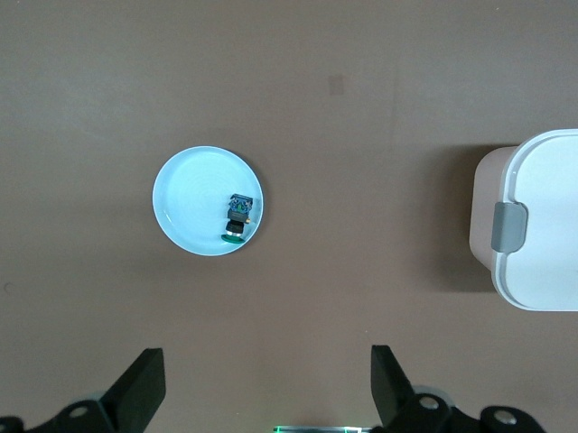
- pixel (160, 114) z-depth (millimeters): 568
- pixel (428, 87) range from camera (millimeters): 547
- pixel (45, 87) depth (millimeters): 565
- 3D distance between pixel (117, 133) and pixel (126, 197) (millimeters): 107
- depth to pixel (62, 229) (millimeters): 614
